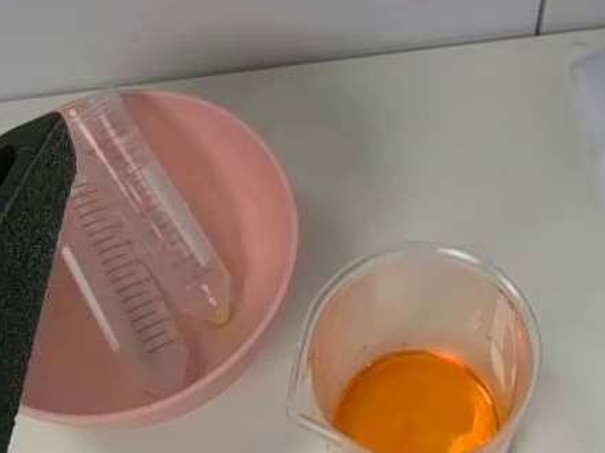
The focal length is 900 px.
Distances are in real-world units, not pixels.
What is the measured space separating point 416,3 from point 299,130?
3.61 inches

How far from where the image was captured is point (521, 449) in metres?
0.385

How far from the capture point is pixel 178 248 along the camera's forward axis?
0.416m

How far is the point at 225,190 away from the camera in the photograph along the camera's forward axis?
422mm

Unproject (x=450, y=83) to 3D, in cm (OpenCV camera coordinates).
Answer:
(8.1, -7.8, 48.0)

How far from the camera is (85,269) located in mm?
415

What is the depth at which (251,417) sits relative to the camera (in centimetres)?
40.7

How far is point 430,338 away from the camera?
392 mm

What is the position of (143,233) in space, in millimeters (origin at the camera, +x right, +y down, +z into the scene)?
(-72, 3, 415)

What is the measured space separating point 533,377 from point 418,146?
197 mm

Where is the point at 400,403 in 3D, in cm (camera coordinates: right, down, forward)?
(4.4, 7.7, 39.7)

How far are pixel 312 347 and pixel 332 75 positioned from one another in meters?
0.217

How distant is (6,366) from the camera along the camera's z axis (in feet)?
0.330

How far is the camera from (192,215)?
42.2cm

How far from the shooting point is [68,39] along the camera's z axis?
46.2 cm
